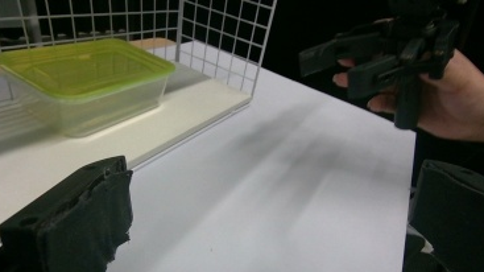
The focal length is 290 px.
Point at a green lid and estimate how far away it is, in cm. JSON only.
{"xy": [79, 82], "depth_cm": 33.9}
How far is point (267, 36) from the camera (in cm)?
39.7
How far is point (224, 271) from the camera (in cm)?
21.4
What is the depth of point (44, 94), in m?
0.235
